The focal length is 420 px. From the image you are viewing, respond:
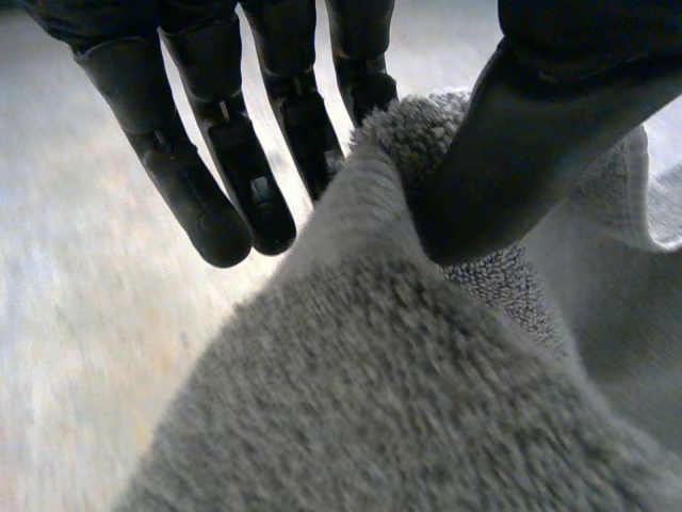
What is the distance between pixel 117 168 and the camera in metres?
0.721

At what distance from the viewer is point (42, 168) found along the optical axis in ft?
2.362

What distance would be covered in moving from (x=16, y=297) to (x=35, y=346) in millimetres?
91

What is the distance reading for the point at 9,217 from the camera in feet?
2.177

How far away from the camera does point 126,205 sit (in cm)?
68.0

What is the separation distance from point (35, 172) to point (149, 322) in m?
0.381

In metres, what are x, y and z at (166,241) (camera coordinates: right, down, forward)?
(-0.270, -0.028, 0.643)

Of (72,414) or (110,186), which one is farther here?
(110,186)

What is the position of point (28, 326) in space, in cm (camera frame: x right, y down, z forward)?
(-43.0, 9.2, 56.8)

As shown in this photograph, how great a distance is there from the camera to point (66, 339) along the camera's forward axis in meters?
0.560

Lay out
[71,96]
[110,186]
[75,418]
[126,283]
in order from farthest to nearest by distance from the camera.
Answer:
1. [71,96]
2. [110,186]
3. [126,283]
4. [75,418]

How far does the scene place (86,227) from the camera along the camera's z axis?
656 mm

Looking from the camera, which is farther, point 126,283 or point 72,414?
point 126,283

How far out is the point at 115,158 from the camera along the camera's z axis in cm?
73.3

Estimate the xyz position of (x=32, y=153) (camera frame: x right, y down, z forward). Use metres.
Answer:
(-0.551, -0.190, 0.738)

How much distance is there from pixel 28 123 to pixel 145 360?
1.834ft

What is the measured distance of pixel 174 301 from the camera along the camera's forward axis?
589mm

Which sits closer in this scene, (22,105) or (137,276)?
(137,276)

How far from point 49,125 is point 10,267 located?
1.024 feet

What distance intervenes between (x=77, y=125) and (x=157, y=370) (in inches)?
20.78

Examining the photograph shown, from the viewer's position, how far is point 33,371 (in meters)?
0.537

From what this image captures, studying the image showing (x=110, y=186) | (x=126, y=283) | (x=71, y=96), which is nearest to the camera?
(x=126, y=283)

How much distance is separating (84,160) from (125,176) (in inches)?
3.54
